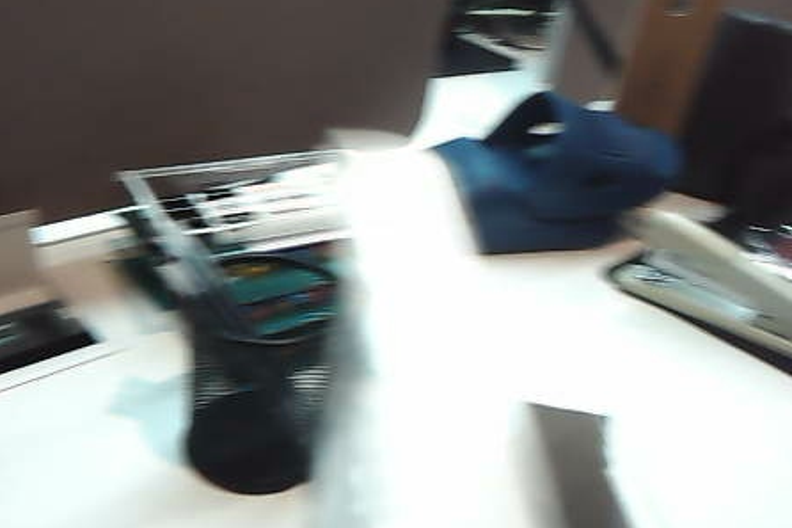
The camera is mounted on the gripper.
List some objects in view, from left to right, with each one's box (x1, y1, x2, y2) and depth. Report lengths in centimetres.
- black mesh pen holder: [186, 324, 329, 494]; 44.4 cm
- blue fabric cap: [433, 92, 680, 252]; 66.4 cm

